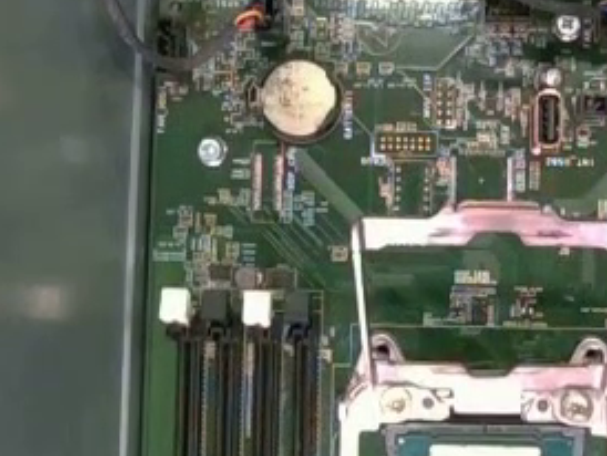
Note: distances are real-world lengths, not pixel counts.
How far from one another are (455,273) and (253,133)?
6.6cm

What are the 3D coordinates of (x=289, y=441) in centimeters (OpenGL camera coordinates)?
(-0.3, -5.6, -23.6)

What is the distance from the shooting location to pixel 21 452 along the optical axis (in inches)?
7.37

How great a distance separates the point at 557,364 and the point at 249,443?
83 millimetres

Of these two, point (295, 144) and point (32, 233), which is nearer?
point (32, 233)

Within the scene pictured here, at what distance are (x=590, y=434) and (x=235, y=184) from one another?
11.4 cm

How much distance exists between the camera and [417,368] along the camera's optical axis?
216 millimetres

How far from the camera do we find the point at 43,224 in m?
0.192

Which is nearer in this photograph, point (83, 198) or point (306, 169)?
point (83, 198)

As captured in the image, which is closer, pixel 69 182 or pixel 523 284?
pixel 69 182

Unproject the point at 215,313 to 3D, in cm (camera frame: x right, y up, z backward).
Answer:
(-2.1, -2.1, -22.2)

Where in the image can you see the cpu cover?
(492,231)

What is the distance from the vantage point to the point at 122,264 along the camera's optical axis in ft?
0.770

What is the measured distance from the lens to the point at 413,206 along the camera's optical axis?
0.230m

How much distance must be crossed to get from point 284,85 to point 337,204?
3.4 centimetres

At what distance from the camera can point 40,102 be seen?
0.187 m

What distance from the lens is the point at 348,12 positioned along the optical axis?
9.29 inches

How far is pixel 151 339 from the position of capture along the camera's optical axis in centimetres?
24.1
